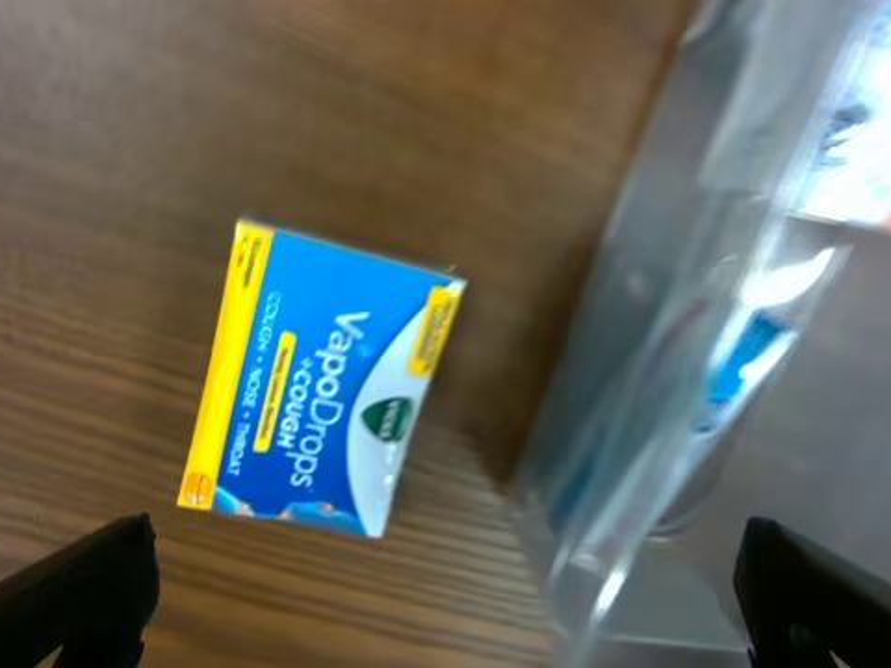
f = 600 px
Ignoring sideways offset, the box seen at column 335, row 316 is ahead of the fingertips along the approach axis by twelve centimetres.
Relative to the jaws, the side-to-side position of the box is four centimetres left.
